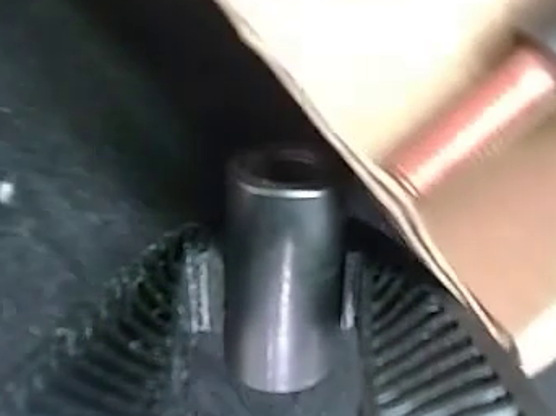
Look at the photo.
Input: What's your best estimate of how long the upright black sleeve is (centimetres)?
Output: 4.0
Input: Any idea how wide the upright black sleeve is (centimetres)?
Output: 1.9
